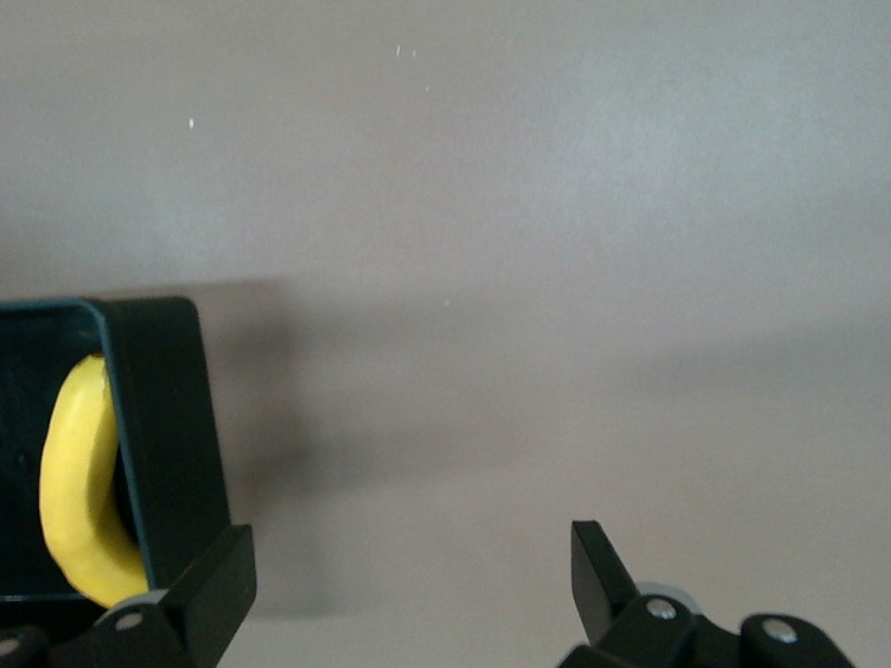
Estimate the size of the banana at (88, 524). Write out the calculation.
Physical span ≈ 15.4 cm
Endpoints: (62, 386), (104, 606)
Apparent span = √((104 − 62)² + (606 − 386)²) = 224 px
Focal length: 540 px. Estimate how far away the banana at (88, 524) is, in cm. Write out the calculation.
Distance = focal length × physical span ÷ apparent span = 540 × 15.4 ÷ 224 = 37.1 cm
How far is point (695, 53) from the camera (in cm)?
30.6
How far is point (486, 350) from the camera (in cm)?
34.8
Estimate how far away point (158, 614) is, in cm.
10.6
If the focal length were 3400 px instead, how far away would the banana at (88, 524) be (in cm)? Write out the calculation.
Distance = focal length × physical span ÷ apparent span = 3400 × 15.4 ÷ 224 = 233.8 cm
